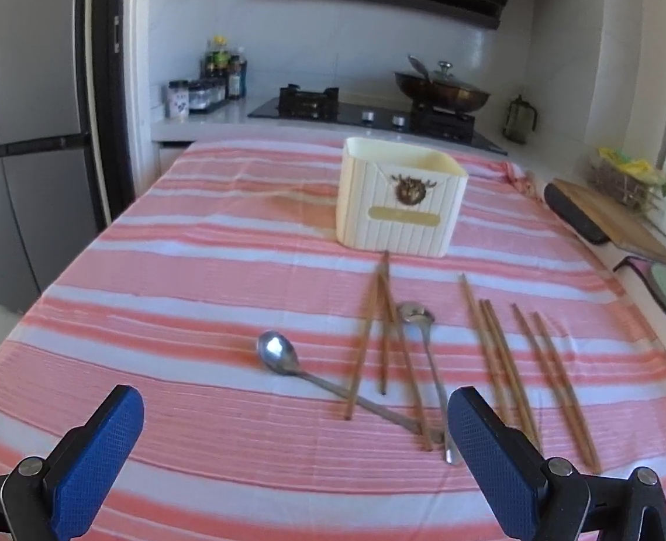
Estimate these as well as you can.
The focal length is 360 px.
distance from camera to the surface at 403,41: 1175 millimeters
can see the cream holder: yes
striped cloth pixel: 193,262
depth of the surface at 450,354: 339 millimeters
